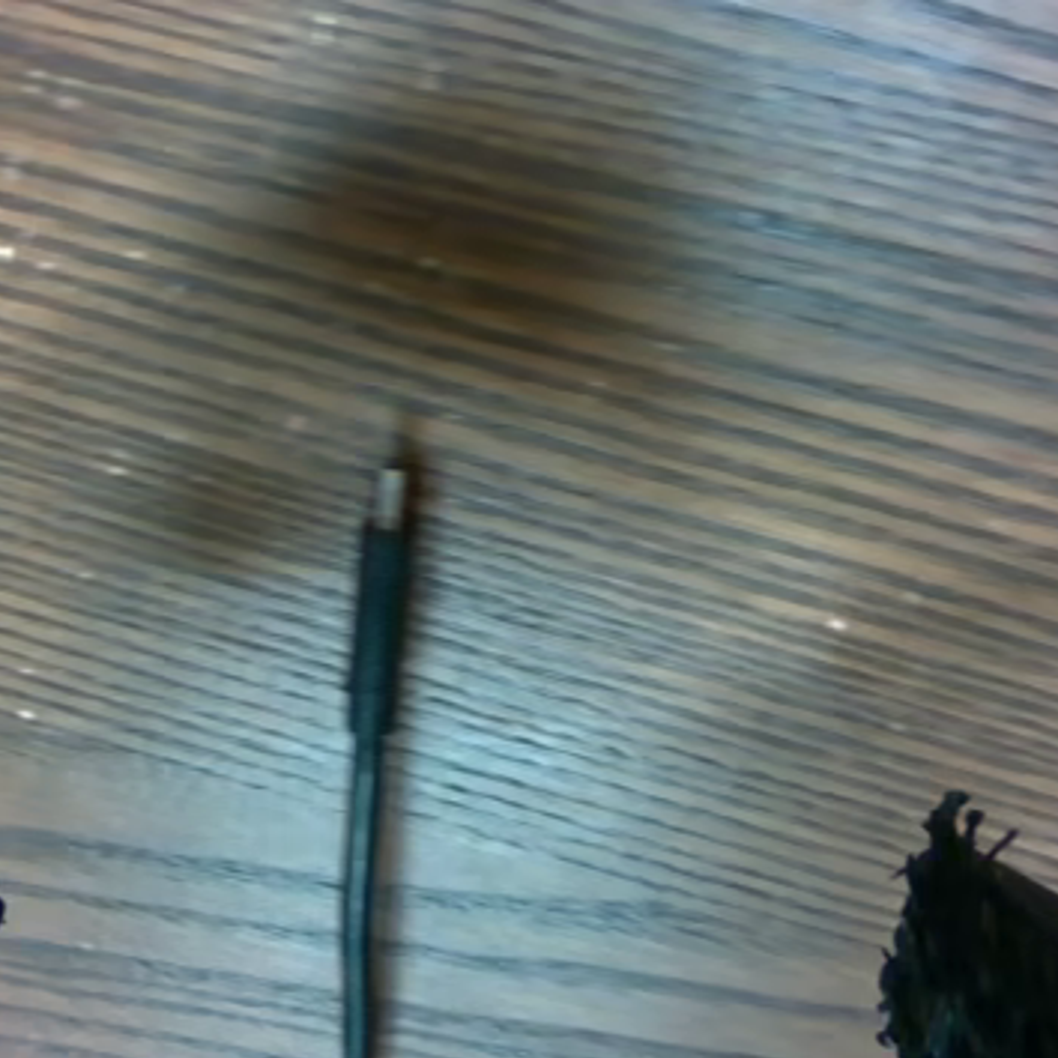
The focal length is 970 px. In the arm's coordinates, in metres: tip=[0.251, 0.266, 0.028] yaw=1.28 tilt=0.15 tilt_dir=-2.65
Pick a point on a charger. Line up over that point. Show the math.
Charger: pixel (366, 823)
Where the gripper would land: (473, 702)
Offset right in the picture ~ -0.015 m
Offset up in the picture ~ -0.020 m
Picture right, in the arm's axes = (cos(yaw), sin(yaw)) = (cos(1.28), sin(1.28)) = (0.287, 0.958)
Picture up, in the arm's axes = (-sin(yaw), cos(yaw)) = (-0.958, 0.287)
Move = offset right * picture right + offset up * picture up = -0.015 * (0.287, 0.958) + (-0.020) * (-0.958, 0.287) = (0.015, -0.020) m
Target = tip + move = (0.251, 0.266) + (0.015, -0.020) = (0.266, 0.246) m
Distance to move = sqrt(0.015**2 + (-0.020)**2) = 0.025 m
Lined up before the move (within 0.02 m)? 0.025 >= 0.02, so no
